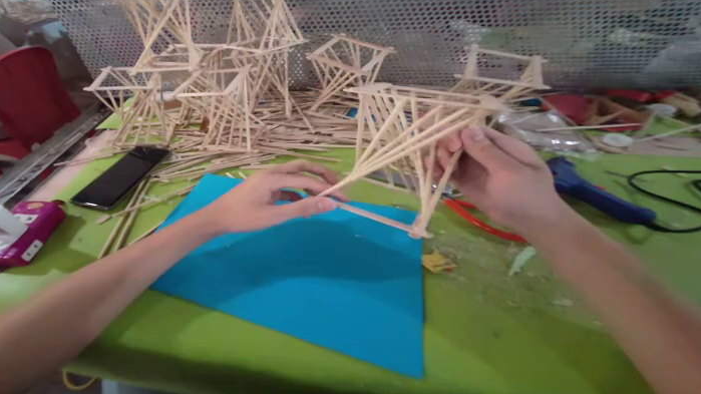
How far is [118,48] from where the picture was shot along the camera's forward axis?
0.475 m

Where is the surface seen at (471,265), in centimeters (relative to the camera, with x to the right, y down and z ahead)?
(11.7, 8.9, 40.6)

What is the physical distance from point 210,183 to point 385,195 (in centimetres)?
24.4

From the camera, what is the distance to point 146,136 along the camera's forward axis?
1.532 feet

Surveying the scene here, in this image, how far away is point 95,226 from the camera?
0.341m

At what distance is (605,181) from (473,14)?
0.779 meters

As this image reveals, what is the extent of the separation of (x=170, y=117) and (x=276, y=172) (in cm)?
38.2

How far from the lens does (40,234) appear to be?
30.2 cm

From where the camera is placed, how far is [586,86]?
2.452 ft

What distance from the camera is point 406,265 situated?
0.385 m

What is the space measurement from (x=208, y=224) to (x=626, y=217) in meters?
0.476

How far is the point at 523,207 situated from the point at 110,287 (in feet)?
1.153

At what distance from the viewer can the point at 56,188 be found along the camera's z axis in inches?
14.80

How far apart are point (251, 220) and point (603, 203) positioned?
421 millimetres

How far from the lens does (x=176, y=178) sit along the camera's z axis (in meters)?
0.423

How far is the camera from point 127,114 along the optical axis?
0.429 meters

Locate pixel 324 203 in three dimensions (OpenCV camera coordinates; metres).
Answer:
(-0.024, 0.008, 0.308)

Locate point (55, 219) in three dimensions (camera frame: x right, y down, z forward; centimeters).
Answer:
(-37.1, 4.7, 32.9)
